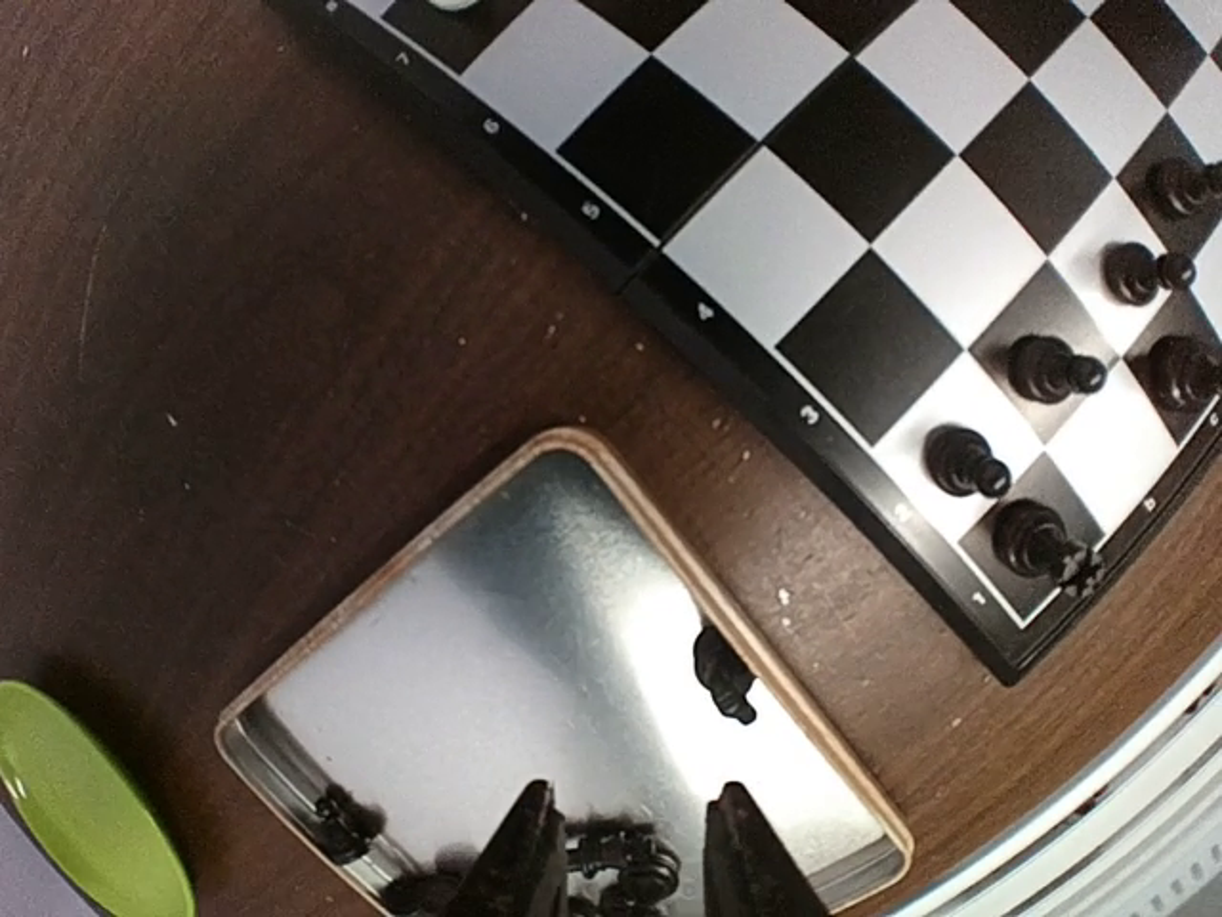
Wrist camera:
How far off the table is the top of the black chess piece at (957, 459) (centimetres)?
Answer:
3.9
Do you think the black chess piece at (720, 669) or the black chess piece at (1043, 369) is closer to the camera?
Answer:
black chess piece at (1043, 369)
